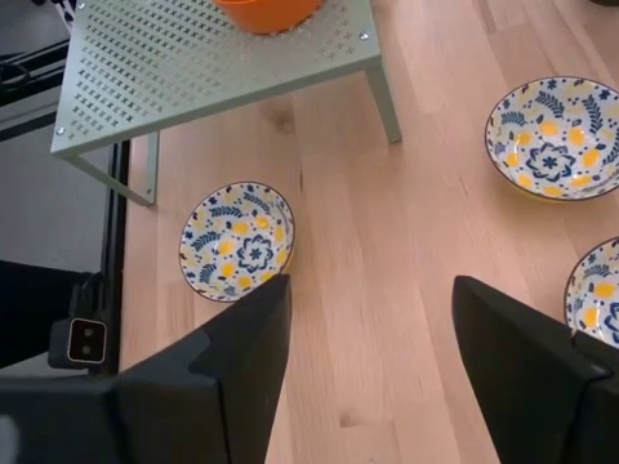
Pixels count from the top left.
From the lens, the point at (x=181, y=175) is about 54.6 centimetres away.
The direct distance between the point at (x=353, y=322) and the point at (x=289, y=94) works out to 30.4 centimetres.
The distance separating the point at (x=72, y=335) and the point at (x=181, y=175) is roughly 22.2 centimetres.
